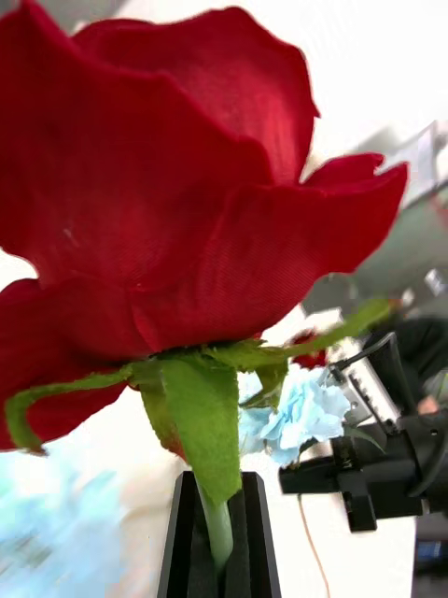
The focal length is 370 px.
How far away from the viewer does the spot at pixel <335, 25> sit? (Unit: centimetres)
213.2 cm
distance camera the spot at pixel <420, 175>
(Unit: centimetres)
420.9 cm
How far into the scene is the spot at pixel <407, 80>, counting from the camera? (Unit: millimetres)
2863 mm
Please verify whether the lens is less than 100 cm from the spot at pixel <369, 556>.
Yes
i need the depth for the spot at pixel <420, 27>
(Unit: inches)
95.8 in
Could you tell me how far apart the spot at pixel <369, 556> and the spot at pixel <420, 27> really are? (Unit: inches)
121.7 in
